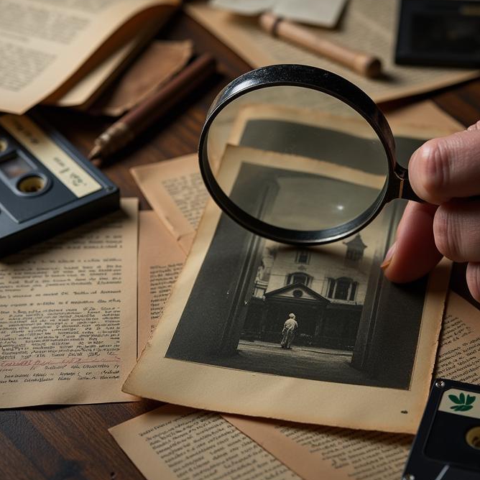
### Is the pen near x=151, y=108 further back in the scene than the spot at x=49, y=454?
yes

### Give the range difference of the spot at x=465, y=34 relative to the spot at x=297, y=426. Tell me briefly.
by 21.1 cm

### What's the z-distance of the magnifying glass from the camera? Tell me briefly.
Around 62.1 cm.

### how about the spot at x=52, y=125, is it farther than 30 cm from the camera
yes

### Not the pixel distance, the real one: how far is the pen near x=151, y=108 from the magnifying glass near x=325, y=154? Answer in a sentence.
It's about 11.6 cm.

